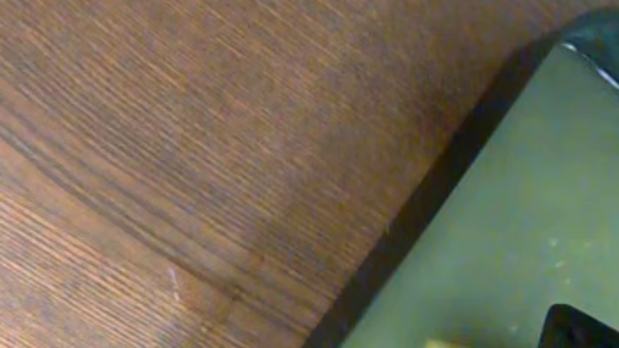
How far do I need to slide sideways to line up with the shallow pale liquid? Reply in plain English.
Answer: With respect to the gripper tips, the lateral displacement of the shallow pale liquid is 13.9 cm to the right.
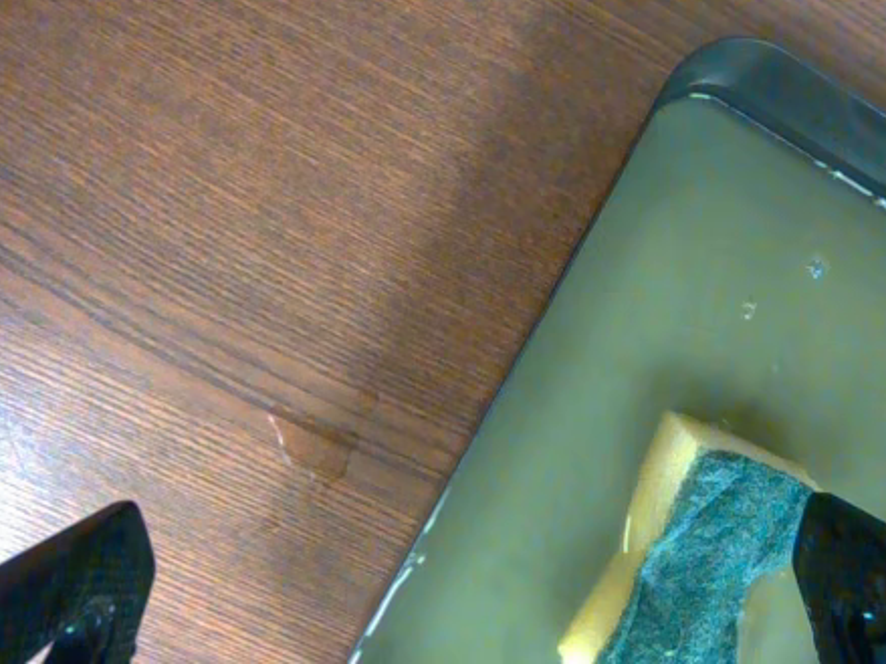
How far do I need to slide sideways to line up with the shallow pale liquid? Reply in plain English.
Answer: With respect to the gripper tips, the lateral displacement of the shallow pale liquid is 10.0 cm to the right.
